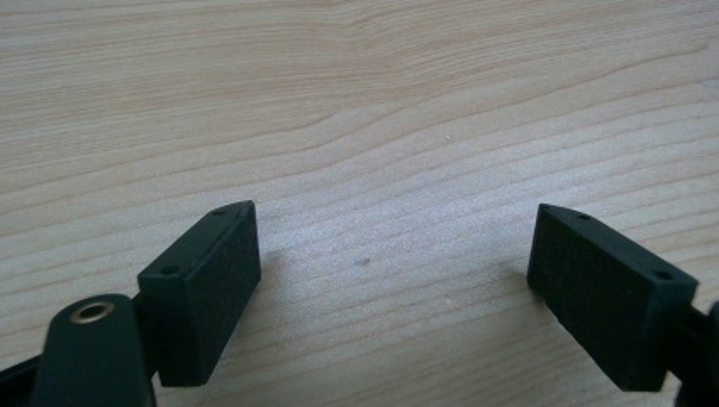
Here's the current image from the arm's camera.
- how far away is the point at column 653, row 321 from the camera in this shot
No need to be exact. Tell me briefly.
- From the viewpoint of this photo, the point at column 653, row 321 is 6 centimetres away.
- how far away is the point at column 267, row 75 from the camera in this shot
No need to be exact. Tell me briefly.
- From the viewpoint of this photo, the point at column 267, row 75 is 14 centimetres away.
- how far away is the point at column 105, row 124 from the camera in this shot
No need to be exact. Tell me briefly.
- From the viewpoint of this photo, the point at column 105, row 124 is 13 centimetres away.
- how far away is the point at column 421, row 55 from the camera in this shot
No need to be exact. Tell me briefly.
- From the viewpoint of this photo, the point at column 421, row 55 is 15 centimetres away.
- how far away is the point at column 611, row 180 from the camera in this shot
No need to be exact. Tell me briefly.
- From the viewpoint of this photo, the point at column 611, row 180 is 13 centimetres away.
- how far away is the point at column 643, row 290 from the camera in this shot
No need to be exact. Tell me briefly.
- From the viewpoint of this photo, the point at column 643, row 290 is 6 centimetres away.
